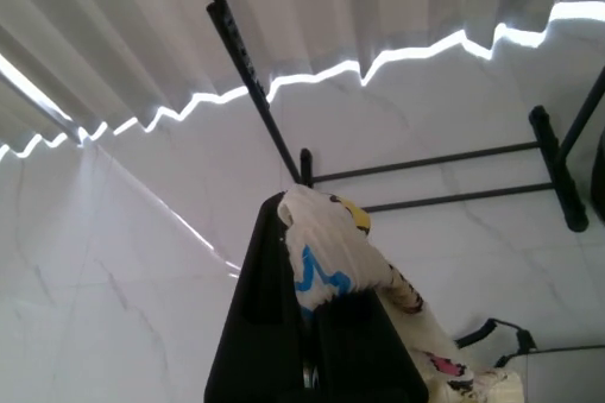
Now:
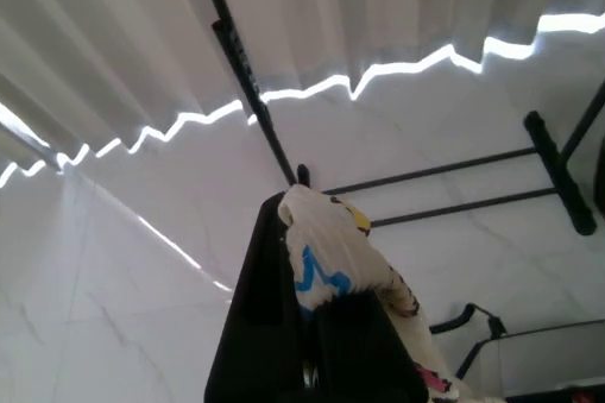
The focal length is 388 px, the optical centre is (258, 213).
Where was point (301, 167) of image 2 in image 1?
[304, 151]
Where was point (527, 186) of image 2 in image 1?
[525, 180]
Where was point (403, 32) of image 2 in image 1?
[414, 21]
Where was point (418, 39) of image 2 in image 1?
[429, 24]
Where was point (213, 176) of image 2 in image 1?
[221, 156]
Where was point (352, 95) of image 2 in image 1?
[362, 81]
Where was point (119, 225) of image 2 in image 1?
[130, 198]
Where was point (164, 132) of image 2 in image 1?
[178, 112]
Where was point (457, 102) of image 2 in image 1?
[464, 94]
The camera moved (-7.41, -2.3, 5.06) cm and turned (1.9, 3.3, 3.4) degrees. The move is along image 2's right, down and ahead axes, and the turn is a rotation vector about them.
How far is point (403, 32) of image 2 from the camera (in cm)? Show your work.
In image 1: (414, 21)
Lens distortion: small
Corrected for the turn = (414, 21) rotated by (-1.9, -3.3, -3.4) degrees = (376, 33)
Disparity in x = 376 - 403 = -27 px
Pixels from centre = 376 - 258 = 118 px
Depth = (focal length · move right - pixels from centre · move ahead) / disparity = (388 · (-7.41) - 118 · 5.06) / (-27) = (-2875.08 - 597.08) / (-27) = -3472.16 / (-27) = 128.6 cm
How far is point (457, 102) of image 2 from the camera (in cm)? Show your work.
In image 1: (464, 94)
Lens distortion: small
Corrected for the turn = (464, 94) rotated by (-1.9, -3.3, -3.4) degrees = (428, 100)
Disparity in x = 428 - 457 = -29 px
Pixels from centre = 428 - 258 = 170 px
Depth = (focal length · move right - pixels from centre · move ahead) / disparity = (388 · (-7.41) - 170 · 5.06) / (-29) = (-2875.08 - 860.2) / (-29) = -3735.28 / (-29) = 128.8 cm
